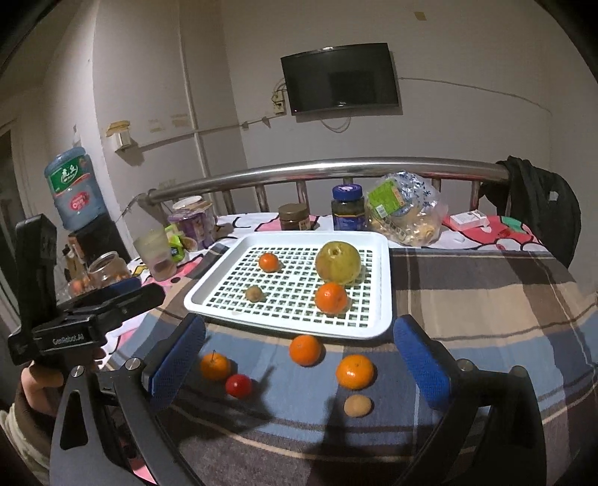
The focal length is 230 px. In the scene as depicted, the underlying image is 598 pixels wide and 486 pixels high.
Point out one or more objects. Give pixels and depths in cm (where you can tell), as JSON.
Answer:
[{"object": "small tan fruit", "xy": [358, 406], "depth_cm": 18.2}, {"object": "dark bag", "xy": [538, 209]}, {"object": "small brown fruit", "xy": [254, 294], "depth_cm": 34.8}, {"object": "steel rail", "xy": [336, 166], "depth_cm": 61.7}, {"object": "bagged snack", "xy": [404, 213], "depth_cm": 42.9}, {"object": "red fruit", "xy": [238, 385], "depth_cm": 21.8}]

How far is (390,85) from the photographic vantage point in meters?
1.131

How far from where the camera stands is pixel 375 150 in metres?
1.478

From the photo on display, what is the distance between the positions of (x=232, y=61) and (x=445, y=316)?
2.086 meters

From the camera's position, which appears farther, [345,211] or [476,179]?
[476,179]

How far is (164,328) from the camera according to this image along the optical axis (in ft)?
1.104

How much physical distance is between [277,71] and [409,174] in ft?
5.039

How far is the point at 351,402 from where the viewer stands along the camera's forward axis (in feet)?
0.617

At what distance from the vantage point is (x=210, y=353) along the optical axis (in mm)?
262

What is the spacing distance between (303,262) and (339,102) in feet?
4.473

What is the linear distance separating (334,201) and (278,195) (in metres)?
1.467

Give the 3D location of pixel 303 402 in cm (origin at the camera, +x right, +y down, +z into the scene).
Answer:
(0.7, 16.8, 21.3)

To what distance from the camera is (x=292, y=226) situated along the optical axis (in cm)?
53.9

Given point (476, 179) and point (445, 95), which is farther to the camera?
point (445, 95)

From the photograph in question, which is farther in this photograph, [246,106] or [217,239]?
[246,106]

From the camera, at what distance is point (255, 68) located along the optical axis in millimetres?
1355

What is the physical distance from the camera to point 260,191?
74.0cm

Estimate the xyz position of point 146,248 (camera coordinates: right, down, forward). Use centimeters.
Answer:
(-34.0, -0.4, 44.0)
